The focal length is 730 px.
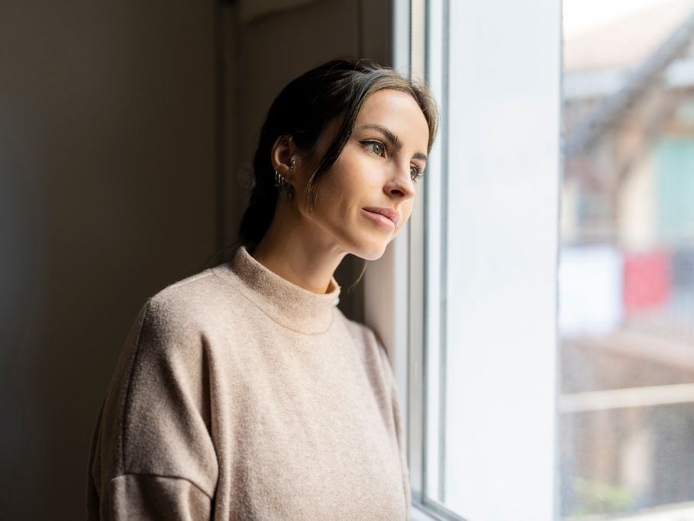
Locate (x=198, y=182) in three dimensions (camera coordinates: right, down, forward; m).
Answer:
(-0.28, -0.15, 1.40)

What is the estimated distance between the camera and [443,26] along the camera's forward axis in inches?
41.9

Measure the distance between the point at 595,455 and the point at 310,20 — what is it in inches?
61.5

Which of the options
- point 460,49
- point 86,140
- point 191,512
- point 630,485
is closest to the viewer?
point 191,512

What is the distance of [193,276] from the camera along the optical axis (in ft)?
2.86

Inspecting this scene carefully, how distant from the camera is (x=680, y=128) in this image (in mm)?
3363

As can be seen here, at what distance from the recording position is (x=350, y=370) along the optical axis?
960 millimetres

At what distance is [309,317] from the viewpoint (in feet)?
2.98

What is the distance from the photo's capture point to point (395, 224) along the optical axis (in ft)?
2.85

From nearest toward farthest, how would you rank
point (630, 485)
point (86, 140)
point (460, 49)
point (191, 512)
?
point (191, 512) < point (460, 49) < point (86, 140) < point (630, 485)

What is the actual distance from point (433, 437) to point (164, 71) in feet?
2.67

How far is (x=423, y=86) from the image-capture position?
0.92 meters

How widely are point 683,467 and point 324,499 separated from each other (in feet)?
2.45

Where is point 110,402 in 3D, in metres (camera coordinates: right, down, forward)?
(-0.26, 0.16, 0.80)

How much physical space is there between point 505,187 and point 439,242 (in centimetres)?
13

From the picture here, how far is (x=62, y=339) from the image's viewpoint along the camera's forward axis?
127 centimetres

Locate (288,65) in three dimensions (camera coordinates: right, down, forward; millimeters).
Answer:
(-101, -339, 1269)

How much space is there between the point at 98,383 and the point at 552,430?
2.59 feet

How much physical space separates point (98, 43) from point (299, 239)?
0.64m

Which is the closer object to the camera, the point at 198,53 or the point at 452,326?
the point at 452,326

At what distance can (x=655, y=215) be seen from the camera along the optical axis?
12.8 ft

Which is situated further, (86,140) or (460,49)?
(86,140)

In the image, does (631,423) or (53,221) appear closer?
(53,221)
